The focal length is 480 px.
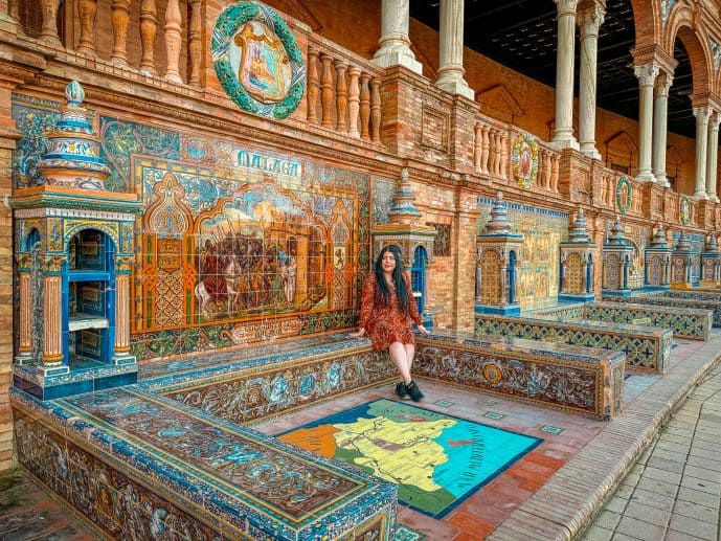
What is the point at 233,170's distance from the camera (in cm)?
501

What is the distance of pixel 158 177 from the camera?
440 cm

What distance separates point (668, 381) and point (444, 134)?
4807 millimetres

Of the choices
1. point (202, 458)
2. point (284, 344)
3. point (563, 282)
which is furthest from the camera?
point (563, 282)

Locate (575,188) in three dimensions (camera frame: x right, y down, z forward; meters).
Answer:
(5.18, -1.97, 11.60)

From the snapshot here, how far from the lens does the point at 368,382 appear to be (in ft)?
18.5

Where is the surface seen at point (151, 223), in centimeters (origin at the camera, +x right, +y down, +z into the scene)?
(-190, -43, 436)

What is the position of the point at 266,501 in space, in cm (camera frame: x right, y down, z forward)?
(-39, 95, 198)

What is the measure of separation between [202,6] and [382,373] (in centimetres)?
439

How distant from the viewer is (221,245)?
4922 mm

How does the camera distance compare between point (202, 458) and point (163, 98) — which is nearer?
point (202, 458)

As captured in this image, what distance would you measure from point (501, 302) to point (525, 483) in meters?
5.57

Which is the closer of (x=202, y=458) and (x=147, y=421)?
(x=202, y=458)

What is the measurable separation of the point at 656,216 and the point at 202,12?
53.7ft

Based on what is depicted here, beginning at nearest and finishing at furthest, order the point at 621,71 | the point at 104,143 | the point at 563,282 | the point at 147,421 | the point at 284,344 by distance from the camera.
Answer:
the point at 147,421
the point at 104,143
the point at 284,344
the point at 563,282
the point at 621,71

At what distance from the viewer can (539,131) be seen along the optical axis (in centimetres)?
1830

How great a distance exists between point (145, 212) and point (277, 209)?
5.03 feet

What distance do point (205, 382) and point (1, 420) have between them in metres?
1.40

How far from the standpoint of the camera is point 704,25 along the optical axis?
17188 mm

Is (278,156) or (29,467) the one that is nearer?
(29,467)

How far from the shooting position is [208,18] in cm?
472

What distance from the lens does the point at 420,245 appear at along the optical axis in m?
6.50

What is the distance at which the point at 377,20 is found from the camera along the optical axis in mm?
11805
